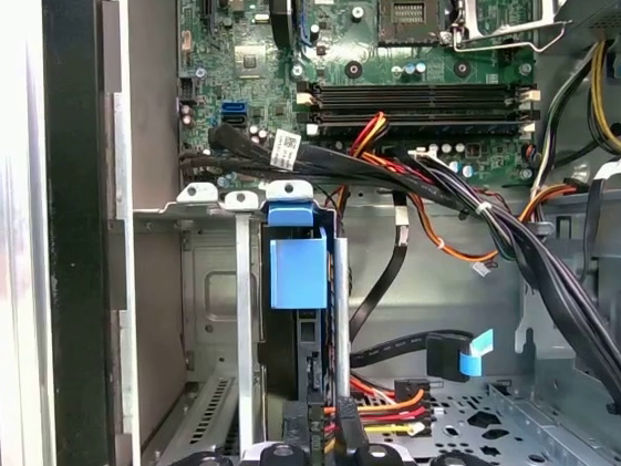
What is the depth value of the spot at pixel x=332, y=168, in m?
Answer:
0.235
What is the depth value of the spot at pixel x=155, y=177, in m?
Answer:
0.246
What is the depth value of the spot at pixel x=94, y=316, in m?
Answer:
0.145
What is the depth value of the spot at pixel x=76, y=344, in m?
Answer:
0.145
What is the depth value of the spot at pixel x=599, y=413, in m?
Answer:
0.249
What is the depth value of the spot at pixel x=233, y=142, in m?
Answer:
0.246
